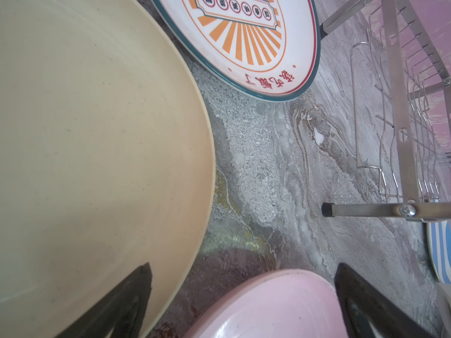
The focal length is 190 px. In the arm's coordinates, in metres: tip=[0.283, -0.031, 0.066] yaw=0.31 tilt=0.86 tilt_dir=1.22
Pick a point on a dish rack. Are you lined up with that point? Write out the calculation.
Dish rack: at (409, 188)
Spot straight below the gripper: (202, 252)
Offset right in the picture ≈ 0.161 m
Offset up in the picture ≈ 0.044 m
Picture right, in the arm's axes = (cos(yaw), sin(yaw)) = (cos(0.31), sin(0.31)) = (0.952, 0.305)
Picture up, in the arm's axes = (-sin(yaw), cos(yaw)) = (-0.305, 0.952)
Move = offset right × picture right + offset up × picture up = 0.161 × (0.952, 0.305) + 0.044 × (-0.305, 0.952) = (0.140, 0.091) m
Target = tip + move = (0.283, -0.031) + (0.140, 0.091) = (0.423, 0.060) m
Length of the move = √(0.140² + 0.091²) = 0.167 m
Lined up (within 0.02 m)? 0.167 ≥ 0.02, so no
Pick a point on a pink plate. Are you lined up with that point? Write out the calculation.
Pink plate: at (285, 304)
Spot straight below the gripper: (202, 252)
Offset right in the picture ≈ 0.069 m
Offset up in the picture ≈ -0.045 m
Picture right, in the arm's axes = (cos(yaw), sin(yaw)) = (cos(0.31), sin(0.31)) = (0.952, 0.305)
Picture up, in the arm's axes = (-sin(yaw), cos(yaw)) = (-0.305, 0.952)
Move = offset right × picture right + offset up × picture up = 0.069 × (0.952, 0.305) + (-0.045) × (-0.305, 0.952) = (0.079, -0.022) m
Target = tip + move = (0.283, -0.031) + (0.079, -0.022) = (0.362, -0.053) m
Length of the move = √(0.079² + (-0.022)²) = 0.082 m
Lined up (within 0.02 m)? 0.082 ≥ 0.02, so no
